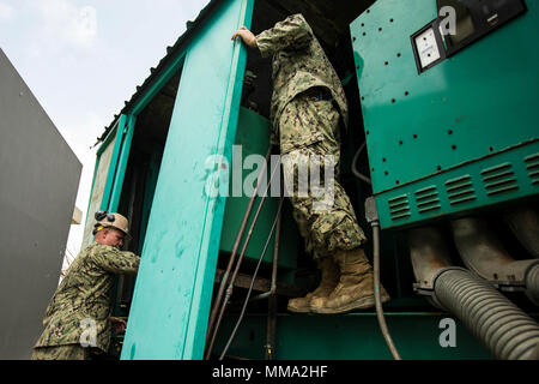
- the depth at the camouflage uniform at pixel 309,127?
- 6.0 feet.
